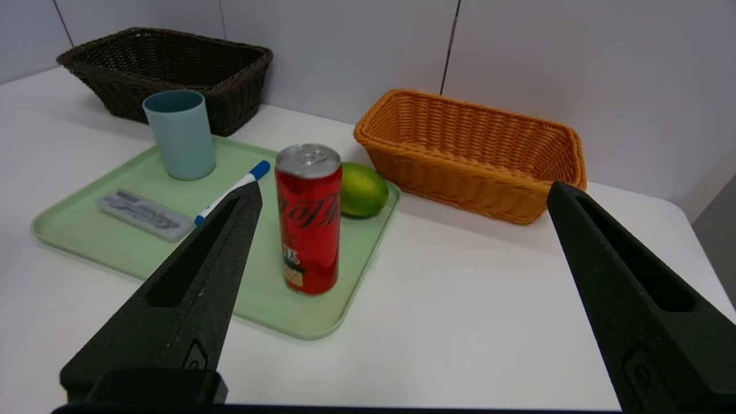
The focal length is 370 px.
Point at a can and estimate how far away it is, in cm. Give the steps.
Position in the image: (307, 218)
Edge pixels: (280, 219), (340, 219)
Span in the image = 340 - 280 = 60 px
Real span: about 5.2 cm
Depth = focal length * real span / span in the image = 370 * 5.2 / 60 = 32.1 cm
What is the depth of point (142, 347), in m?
0.064
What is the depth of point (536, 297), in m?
0.406
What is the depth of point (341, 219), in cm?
47.8
